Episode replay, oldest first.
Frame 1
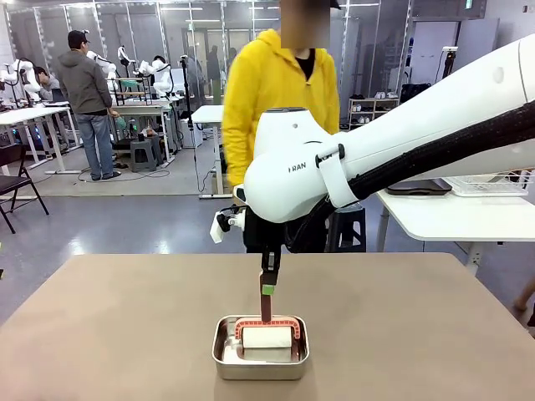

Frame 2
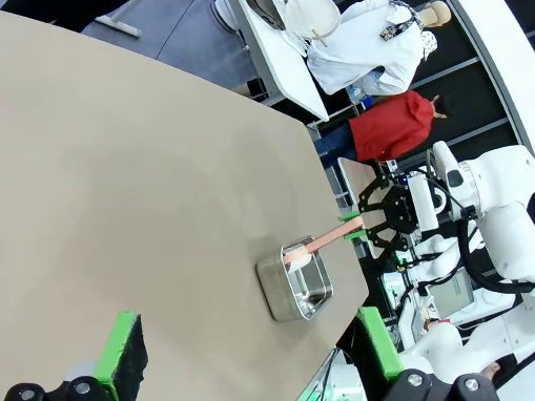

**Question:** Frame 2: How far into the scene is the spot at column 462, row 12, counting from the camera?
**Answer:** It's 3.35 meters away.

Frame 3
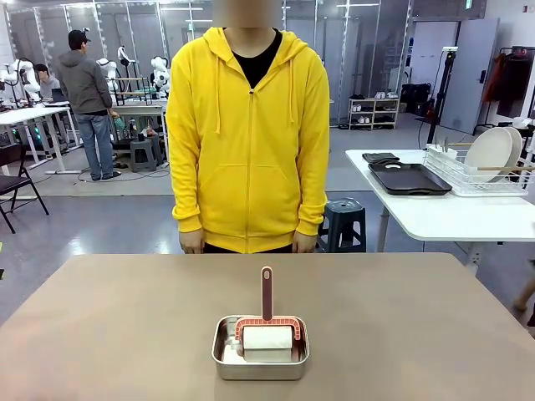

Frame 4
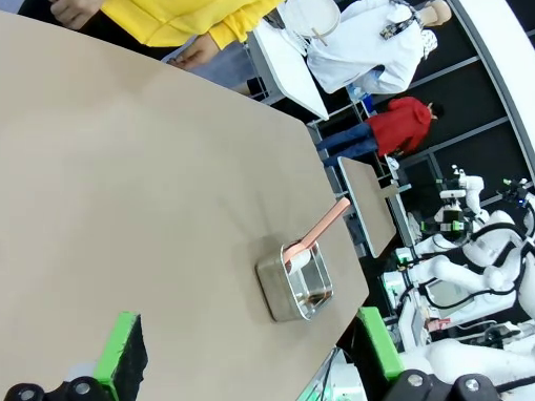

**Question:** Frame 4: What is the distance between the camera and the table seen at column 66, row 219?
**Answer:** Approximately 0.33 meters.

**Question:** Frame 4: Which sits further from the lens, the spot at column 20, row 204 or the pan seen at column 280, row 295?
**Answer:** The pan seen at column 280, row 295 is the more distant one.

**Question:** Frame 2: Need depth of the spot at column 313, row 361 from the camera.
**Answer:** It's roughly 0.66 meters from the lens.

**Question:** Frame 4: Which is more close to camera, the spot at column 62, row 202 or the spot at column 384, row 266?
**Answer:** Going with the spot at column 62, row 202.

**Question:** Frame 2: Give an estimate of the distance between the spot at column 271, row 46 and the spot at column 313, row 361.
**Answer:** That's roughly 1.09 meters.

